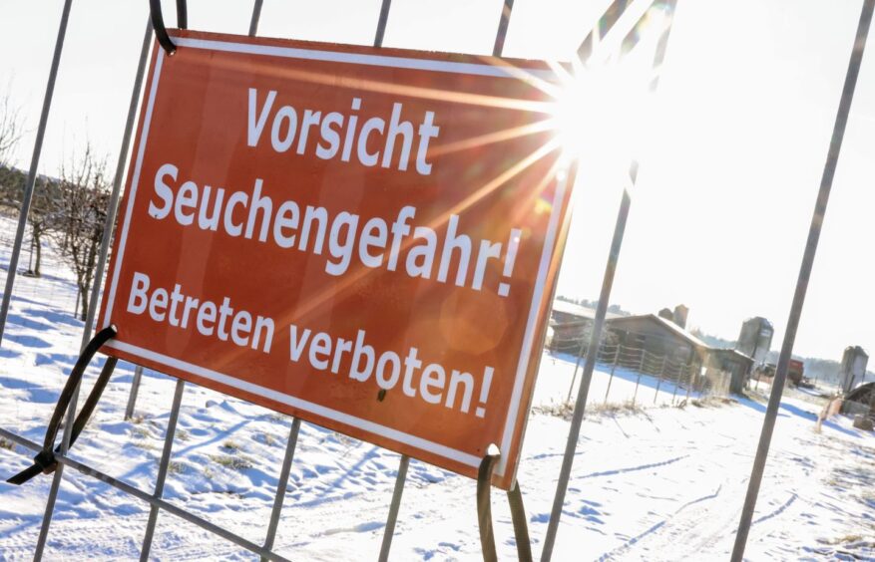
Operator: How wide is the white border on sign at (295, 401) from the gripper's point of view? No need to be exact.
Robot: Roughly 37 centimeters.
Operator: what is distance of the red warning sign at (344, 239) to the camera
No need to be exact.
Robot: Around 56 centimeters.
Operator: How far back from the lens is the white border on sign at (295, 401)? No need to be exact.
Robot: The camera is 56 centimeters from the white border on sign at (295, 401).
